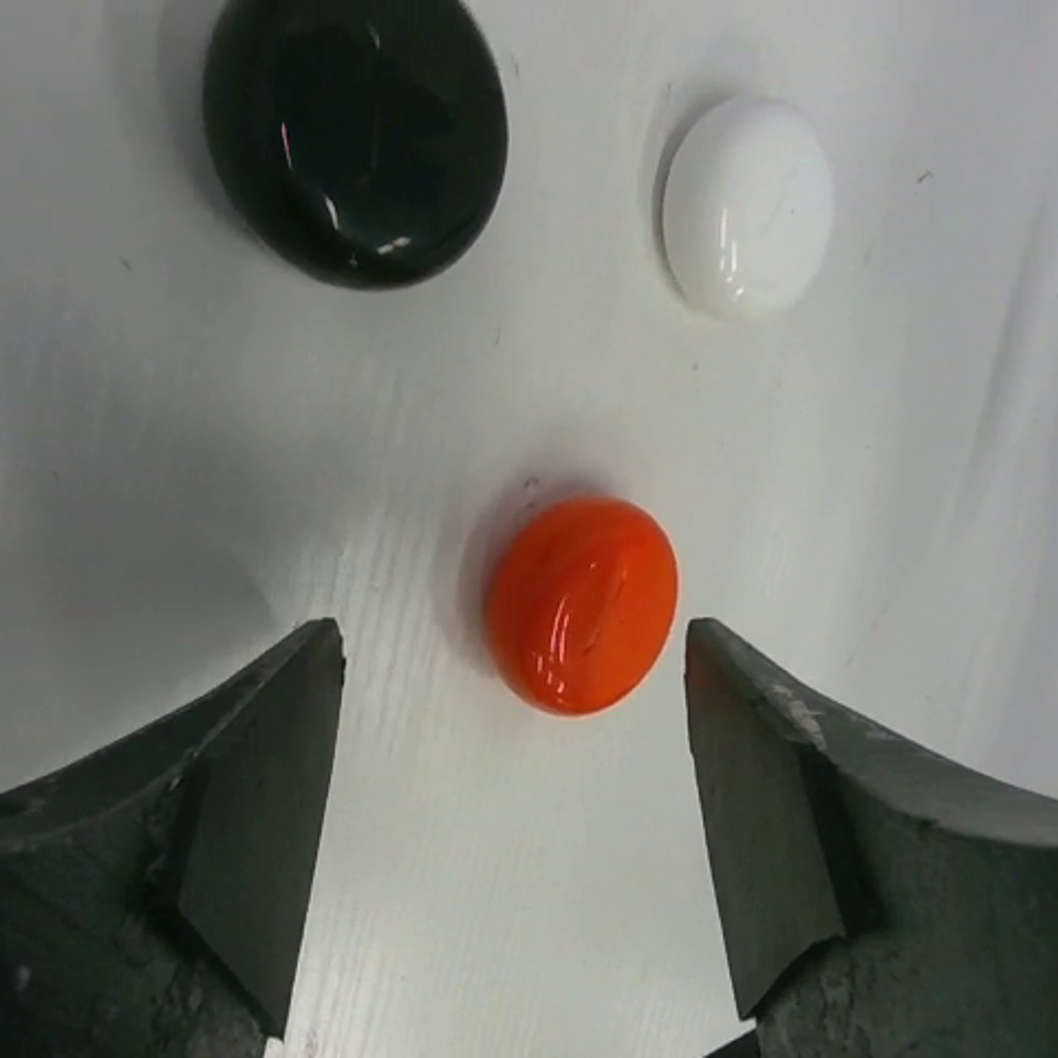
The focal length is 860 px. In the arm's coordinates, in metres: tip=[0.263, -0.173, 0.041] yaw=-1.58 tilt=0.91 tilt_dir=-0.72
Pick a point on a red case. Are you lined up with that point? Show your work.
Red case: at (578, 602)
Going straight down, the gripper lands at: (412, 596)
Offset right in the picture ≈ 0.027 m
Offset up in the picture ≈ -0.003 m
Picture right, in the arm's axes = (cos(yaw), sin(yaw)) = (cos(-1.58), sin(-1.58)) = (-0.009, -1.000)
Picture up, in the arm's axes = (-sin(yaw), cos(yaw)) = (1.000, -0.009)
Move = offset right × picture right + offset up × picture up = 0.027 × (-0.009, -1.000) + (-0.003) × (1.000, -0.009) = (-0.003, -0.027) m
Goal = tip + move = (0.263, -0.173) + (-0.003, -0.027) = (0.260, -0.200) m
Distance to move = √((-0.003)² + (-0.027)²) = 0.027 m
Lined up (within 0.02 m)? 0.027 ≥ 0.02, so no
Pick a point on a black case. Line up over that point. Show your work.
Black case: at (353, 133)
Going straight down, the gripper lands at: (412, 596)
Offset right in the picture ≈ -0.021 m
Offset up in the picture ≈ 0.080 m
Picture right, in the arm's axes = (cos(yaw), sin(yaw)) = (cos(-1.58), sin(-1.58)) = (-0.009, -1.000)
Picture up, in the arm's axes = (-sin(yaw), cos(yaw)) = (1.000, -0.009)
Move = offset right × picture right + offset up × picture up = -0.021 × (-0.009, -1.000) + 0.080 × (1.000, -0.009) = (0.080, 0.020) m
Goal = tip + move = (0.263, -0.173) + (0.080, 0.020) = (0.343, -0.153) m
Distance to move = √(0.080² + 0.020²) = 0.082 m
Already lined up (within 0.02 m)? 0.082 ≥ 0.02, so no
